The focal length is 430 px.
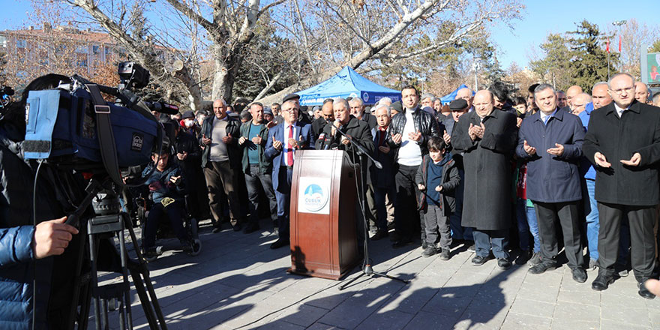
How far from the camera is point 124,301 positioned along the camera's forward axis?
212 cm

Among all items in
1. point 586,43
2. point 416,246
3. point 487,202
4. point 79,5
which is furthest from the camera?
point 586,43

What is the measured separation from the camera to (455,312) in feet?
12.3

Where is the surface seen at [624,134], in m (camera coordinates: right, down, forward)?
(2.78, -0.29, 4.05)

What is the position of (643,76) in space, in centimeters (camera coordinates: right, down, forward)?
(1157, -325, 1584)

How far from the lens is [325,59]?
2011 centimetres

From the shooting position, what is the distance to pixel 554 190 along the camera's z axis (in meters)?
4.45

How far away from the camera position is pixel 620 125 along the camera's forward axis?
409 cm

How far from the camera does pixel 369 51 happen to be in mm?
17469

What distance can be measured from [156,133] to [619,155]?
4.09 metres

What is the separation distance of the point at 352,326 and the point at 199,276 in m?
2.30

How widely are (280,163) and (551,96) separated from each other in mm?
3514

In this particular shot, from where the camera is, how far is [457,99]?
6.15 meters

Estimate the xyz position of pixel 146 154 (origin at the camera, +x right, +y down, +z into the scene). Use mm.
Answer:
(-868, -48, 2033)

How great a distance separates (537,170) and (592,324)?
169 cm

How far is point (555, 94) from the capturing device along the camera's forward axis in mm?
4578

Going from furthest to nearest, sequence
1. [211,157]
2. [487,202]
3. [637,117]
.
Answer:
[211,157]
[487,202]
[637,117]

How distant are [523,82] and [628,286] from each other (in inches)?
2184

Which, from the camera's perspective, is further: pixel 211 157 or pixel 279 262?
pixel 211 157

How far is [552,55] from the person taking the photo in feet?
158

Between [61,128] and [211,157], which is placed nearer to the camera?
[61,128]

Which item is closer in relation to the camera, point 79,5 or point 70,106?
point 70,106

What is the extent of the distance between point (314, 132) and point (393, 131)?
51.3 inches
